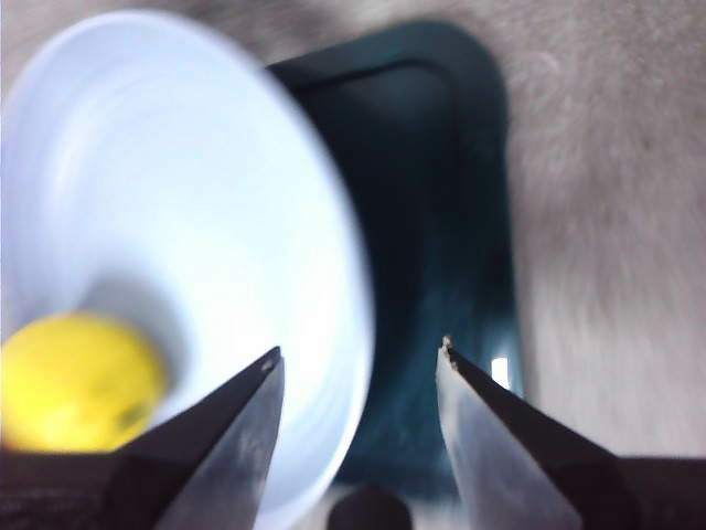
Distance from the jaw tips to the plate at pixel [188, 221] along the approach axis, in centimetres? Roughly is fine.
10 cm
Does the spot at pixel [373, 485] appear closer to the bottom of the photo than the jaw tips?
yes
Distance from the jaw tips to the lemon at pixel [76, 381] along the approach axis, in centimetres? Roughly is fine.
6 cm
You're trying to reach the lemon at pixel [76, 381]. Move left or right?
left
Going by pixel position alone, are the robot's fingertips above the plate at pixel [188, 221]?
no
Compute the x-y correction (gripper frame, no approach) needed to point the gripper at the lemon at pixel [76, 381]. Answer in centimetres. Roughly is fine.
left 11 cm, down 4 cm
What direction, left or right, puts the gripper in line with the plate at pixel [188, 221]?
left
